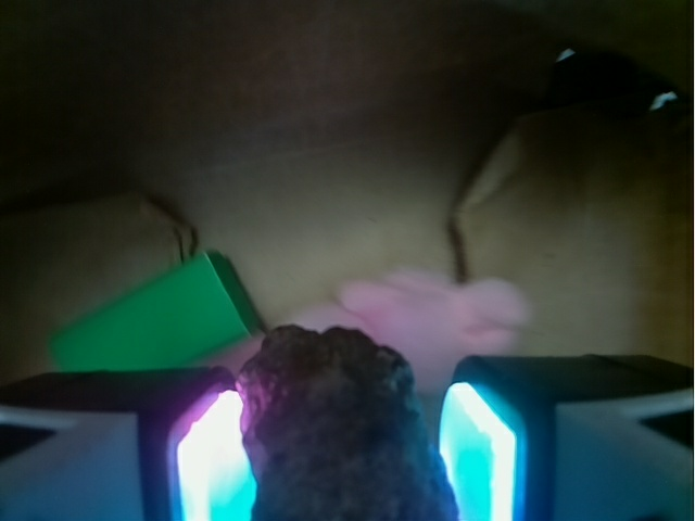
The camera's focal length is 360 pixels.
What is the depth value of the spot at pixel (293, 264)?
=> 15.3 cm
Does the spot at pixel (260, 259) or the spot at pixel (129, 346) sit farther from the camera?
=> The spot at pixel (260, 259)
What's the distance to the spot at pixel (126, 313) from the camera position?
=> 12.6 cm
